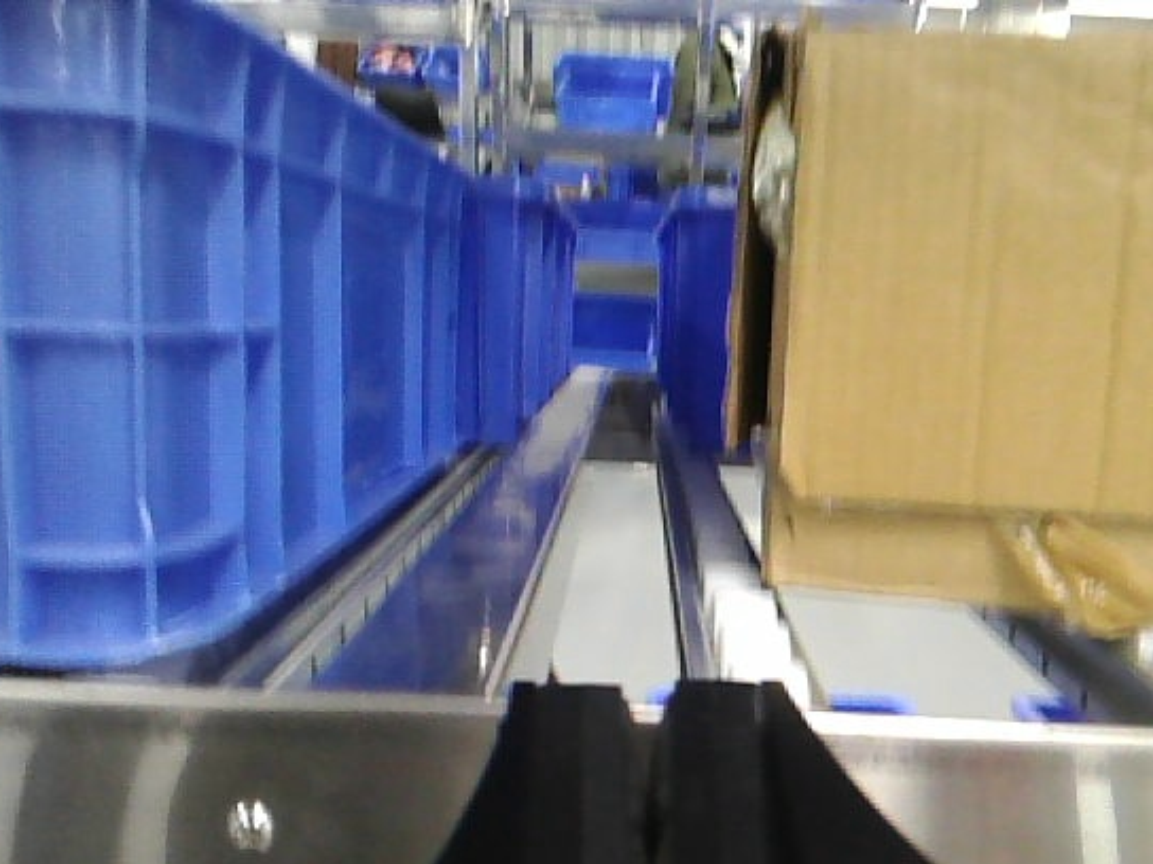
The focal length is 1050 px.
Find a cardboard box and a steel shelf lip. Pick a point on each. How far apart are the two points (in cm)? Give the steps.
Cardboard box: at (1029, 297), depth ~ 36.0 cm
Steel shelf lip: at (221, 826), depth ~ 19.1 cm
Offset in the image plane ~ 24.1 cm
Depth offset = 36.0 - 19.1 = 16.9 cm
Distance = sqrt(offset in the image plane**2 + depth offset**2) = sqrt(24.1**2 + 16.9**2) = 29.4 cm
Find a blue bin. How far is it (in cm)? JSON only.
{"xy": [162, 339], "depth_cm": 27.2}
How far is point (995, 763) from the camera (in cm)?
19.8
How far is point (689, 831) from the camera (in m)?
0.090
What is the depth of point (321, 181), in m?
0.363
